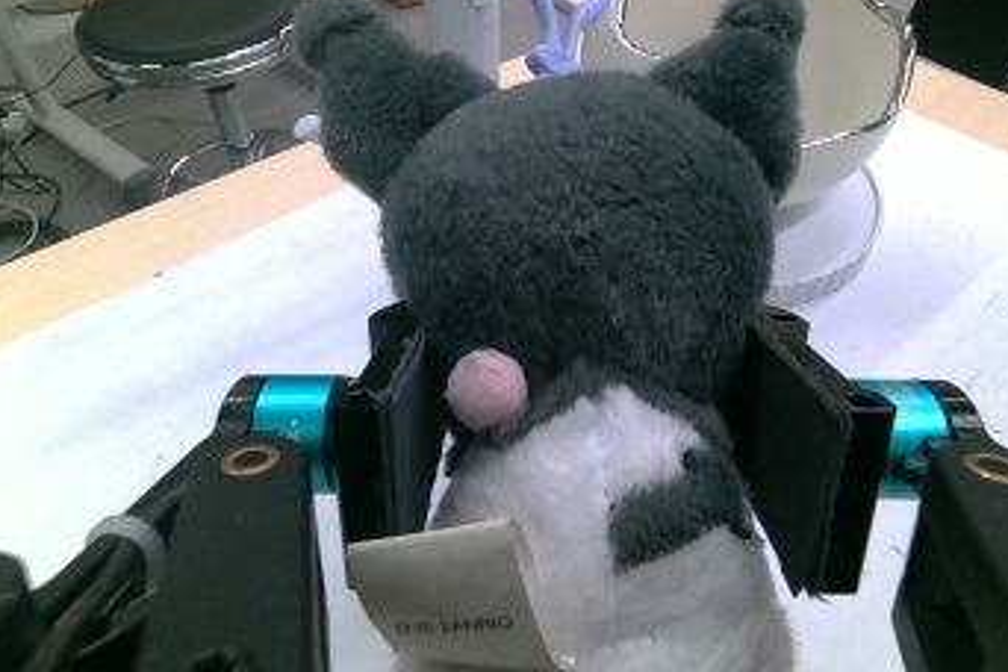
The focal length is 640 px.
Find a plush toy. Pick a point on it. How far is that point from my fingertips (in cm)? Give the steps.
Where the fingertips would meet: pixel (573, 360), depth ≈ 11.4 cm
Plush toy: pixel (576, 193), depth ≈ 8.1 cm
Ahead = object depth − fingertip depth = 8.1 − 11.4 = -3.3 cm
Right of the fingertips ≈ -0.2 cm
Down from the fingertips ≈ -2.3 cm
Total distance = √(ahead² + right² + down²) = √((-3.3)² + (-0.2)² + (-2.3)²) = 4.0 cm
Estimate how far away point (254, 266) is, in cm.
28.5
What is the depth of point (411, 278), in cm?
8.9
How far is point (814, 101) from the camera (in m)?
0.29
